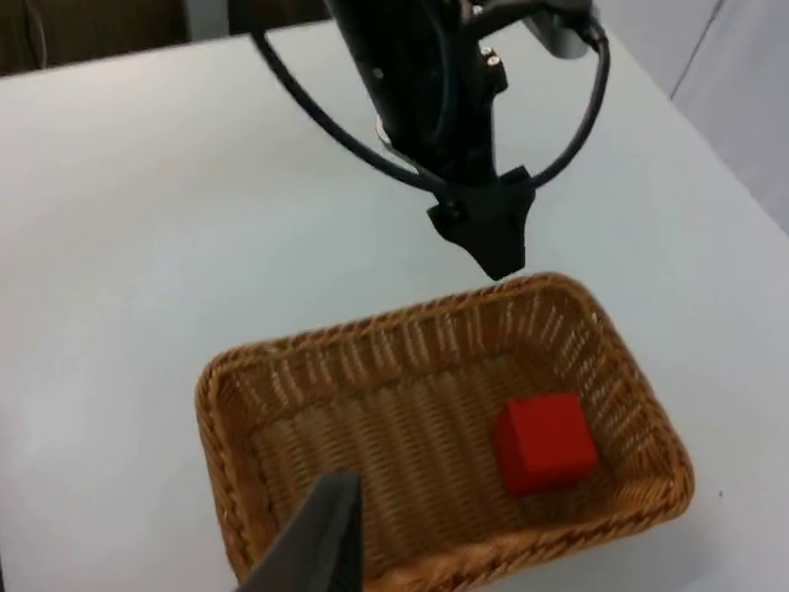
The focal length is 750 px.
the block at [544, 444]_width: 6.6 cm.
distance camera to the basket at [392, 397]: 54.9 cm.
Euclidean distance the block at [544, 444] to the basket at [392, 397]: 12.0 cm.
